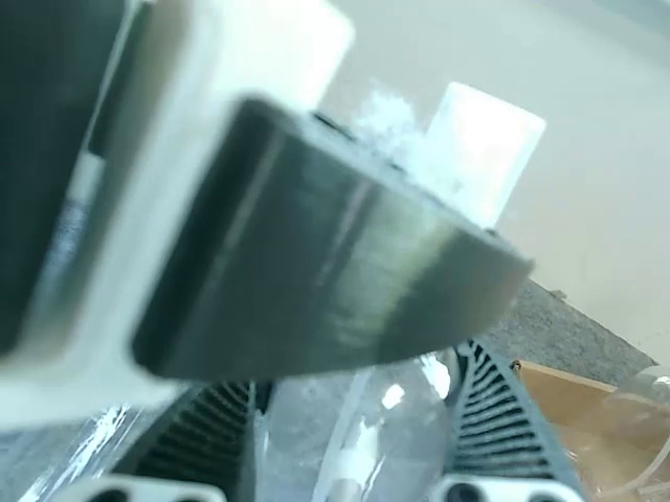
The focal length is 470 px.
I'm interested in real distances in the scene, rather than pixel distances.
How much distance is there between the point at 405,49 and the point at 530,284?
24.9 centimetres

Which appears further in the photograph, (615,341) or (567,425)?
(615,341)

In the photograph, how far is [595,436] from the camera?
31.1 centimetres

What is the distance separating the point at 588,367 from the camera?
375 millimetres

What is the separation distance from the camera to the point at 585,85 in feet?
1.25

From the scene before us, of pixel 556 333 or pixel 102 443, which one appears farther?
pixel 556 333

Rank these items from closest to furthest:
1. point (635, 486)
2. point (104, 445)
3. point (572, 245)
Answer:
point (104, 445)
point (635, 486)
point (572, 245)

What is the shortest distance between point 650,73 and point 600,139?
0.189 ft

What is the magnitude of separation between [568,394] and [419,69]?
307mm

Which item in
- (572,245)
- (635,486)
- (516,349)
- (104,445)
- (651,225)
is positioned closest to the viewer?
(104,445)

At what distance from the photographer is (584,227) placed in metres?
0.42

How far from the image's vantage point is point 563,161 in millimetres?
407

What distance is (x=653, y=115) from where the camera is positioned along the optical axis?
0.36 m

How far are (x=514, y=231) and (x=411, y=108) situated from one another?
154 millimetres

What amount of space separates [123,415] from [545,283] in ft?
1.24

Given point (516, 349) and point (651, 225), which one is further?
point (651, 225)

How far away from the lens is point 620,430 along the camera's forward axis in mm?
311

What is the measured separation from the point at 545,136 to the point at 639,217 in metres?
0.10

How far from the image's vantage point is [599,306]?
0.43m

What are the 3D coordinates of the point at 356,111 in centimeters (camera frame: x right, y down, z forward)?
(0.9, -14.5, 48.7)

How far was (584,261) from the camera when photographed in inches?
16.75

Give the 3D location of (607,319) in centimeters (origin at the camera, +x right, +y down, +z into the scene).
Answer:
(23.8, 6.2, 43.3)

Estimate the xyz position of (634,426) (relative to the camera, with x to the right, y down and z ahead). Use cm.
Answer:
(18.8, 11.5, 31.0)
